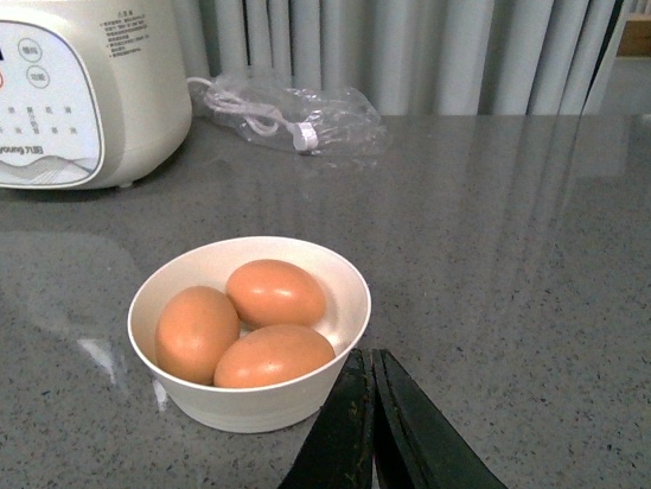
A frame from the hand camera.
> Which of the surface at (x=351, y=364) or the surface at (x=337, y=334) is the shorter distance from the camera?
the surface at (x=351, y=364)
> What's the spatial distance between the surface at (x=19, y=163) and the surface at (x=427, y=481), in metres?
0.430 m
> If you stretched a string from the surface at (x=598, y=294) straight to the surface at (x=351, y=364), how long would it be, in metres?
0.280 m
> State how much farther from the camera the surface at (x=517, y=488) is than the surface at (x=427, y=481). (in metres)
0.133 m
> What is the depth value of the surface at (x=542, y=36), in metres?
0.618 m
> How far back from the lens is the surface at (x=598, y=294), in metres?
0.310 m
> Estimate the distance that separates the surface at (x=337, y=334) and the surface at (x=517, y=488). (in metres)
0.111 m
